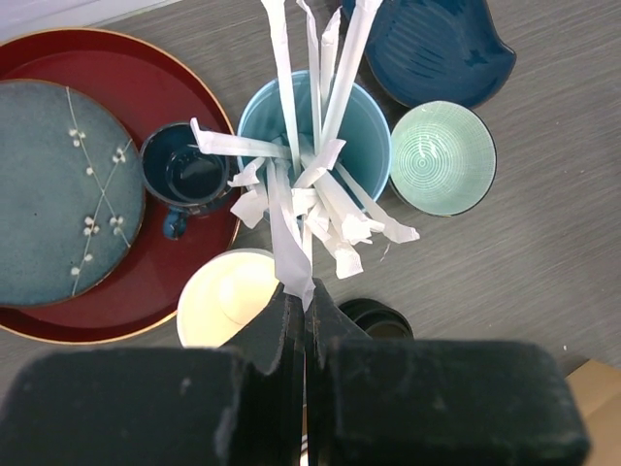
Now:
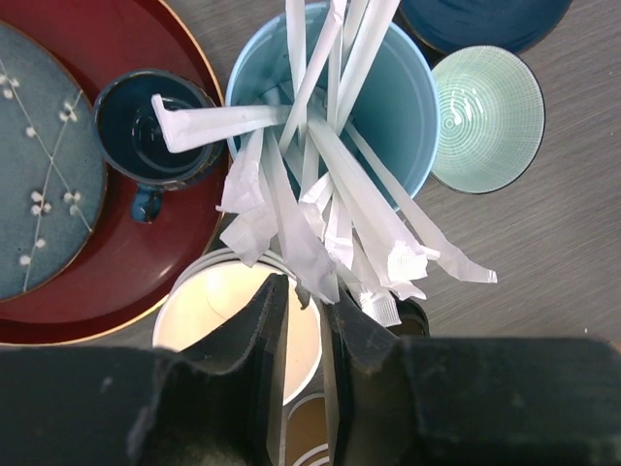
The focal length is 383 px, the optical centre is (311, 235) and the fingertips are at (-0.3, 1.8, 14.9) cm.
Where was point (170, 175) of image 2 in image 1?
[194, 203]
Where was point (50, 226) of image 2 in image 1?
[97, 244]
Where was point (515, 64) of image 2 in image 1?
[468, 115]
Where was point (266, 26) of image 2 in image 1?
[265, 87]
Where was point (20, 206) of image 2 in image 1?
[76, 228]
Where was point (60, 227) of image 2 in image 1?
[105, 245]
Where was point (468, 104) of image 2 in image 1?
[435, 147]
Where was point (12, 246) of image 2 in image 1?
[65, 259]
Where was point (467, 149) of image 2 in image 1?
[438, 184]
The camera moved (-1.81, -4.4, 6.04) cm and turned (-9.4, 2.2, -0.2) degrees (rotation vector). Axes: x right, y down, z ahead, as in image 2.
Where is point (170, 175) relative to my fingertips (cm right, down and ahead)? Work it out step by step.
Same point in image 1: (194, 203)
Lens distortion: small
With the camera's turn undone = (194, 203) rotated by (9.4, -2.2, 0.2) degrees = (174, 137)
Parallax in y = 137 - 175 = -38 px
Pixels from centre = 137 - 235 = -98 px
Depth = (focal length * move down - pixels from centre * move ahead) / parallax = (383 * (-4.4) - (-98) * 6.04) / (-38) = (-1685.2 - (-591.92)) / (-38) = -1093.28 / (-38) = 28.8 cm
Right of the camera = (x - centre x) * depth / focal length = (170 - 311) * 28.8 / 383 = -10.6 cm
Down from the camera = (y - centre y) * depth / focal length = (175 - 235) * 28.8 / 383 = -4.5 cm
From the fingertips = (right, down, depth) - fingertips = (-10.6, -4.5, 28.8) - (-0.3, 1.8, 14.9) = (-10.3, -6.3, 13.9) cm
Would the fingertips close on that exact spot? no
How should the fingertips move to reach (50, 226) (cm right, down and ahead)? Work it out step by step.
Same point in image 1: (97, 244)
Lens distortion: small
With the camera's turn undone = (97, 244) rotated by (9.4, -2.2, 0.2) degrees = (75, 179)
Parallax in y = 179 - 226 = -47 px
Pixels from centre = 179 - 235 = -56 px
Depth = (focal length * move down - pixels from centre * move ahead) / parallax = (383 * (-4.4) - (-56) * 6.04) / (-47) = (-1685.2 - (-338.24)) / (-47) = -1346.96 / (-47) = 28.7 cm
Right of the camera ≈ -19.8 cm
Down from the camera ≈ -0.6 cm
From the fingertips = (right, down, depth) - fingertips = (-19.8, -0.6, 28.7) - (-0.3, 1.8, 14.9) = (-19.5, -2.4, 13.8) cm
Would the fingertips close on that exact spot? no
